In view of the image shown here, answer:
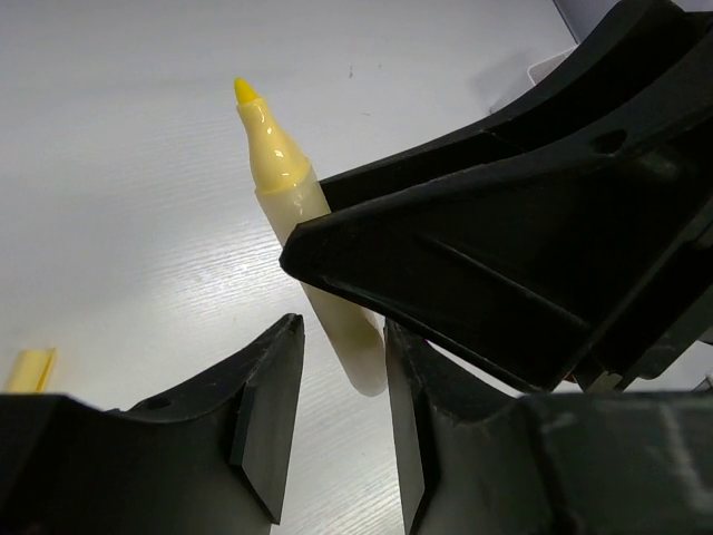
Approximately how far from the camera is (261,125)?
0.11 metres

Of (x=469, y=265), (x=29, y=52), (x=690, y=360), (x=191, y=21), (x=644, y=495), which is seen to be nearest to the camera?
(x=644, y=495)

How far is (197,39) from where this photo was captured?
0.41m

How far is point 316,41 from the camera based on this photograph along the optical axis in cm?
47.6

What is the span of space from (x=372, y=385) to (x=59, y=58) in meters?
0.39

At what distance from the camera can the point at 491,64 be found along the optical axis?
0.59 m

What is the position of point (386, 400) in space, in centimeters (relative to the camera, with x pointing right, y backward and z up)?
(2.3, -37.9, -11.0)

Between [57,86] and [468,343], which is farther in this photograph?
[57,86]

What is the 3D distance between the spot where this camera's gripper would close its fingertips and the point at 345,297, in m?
0.03

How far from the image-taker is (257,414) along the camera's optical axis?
0.09 m

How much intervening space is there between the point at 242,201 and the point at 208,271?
72mm

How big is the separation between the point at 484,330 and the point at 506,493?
0.09 meters

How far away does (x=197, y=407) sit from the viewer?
2.79 inches

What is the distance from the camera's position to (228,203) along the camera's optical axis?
1.231 ft

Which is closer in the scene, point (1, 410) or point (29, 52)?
point (1, 410)

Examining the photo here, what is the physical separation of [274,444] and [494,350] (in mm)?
62

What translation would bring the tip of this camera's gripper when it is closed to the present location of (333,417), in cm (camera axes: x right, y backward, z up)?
(-1.6, -20.7, -10.1)

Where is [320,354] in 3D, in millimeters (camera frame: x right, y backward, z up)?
(-33, -368, -68)

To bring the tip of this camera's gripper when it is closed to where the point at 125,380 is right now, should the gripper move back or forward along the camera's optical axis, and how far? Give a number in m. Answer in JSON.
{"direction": "forward", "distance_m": 0.152}

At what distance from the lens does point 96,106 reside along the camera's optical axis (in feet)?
1.16

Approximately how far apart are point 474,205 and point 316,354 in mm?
282

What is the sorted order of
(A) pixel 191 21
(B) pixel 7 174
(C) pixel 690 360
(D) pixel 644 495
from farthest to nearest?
(C) pixel 690 360 → (A) pixel 191 21 → (B) pixel 7 174 → (D) pixel 644 495

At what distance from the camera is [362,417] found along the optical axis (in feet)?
1.20

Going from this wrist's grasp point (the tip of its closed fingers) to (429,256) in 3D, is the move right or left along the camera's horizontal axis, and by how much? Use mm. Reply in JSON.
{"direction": "right", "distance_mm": 24}

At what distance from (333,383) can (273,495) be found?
264mm

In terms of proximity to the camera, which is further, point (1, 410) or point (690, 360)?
point (690, 360)

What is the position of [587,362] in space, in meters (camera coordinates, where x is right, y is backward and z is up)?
(0.064, -0.122, -0.025)
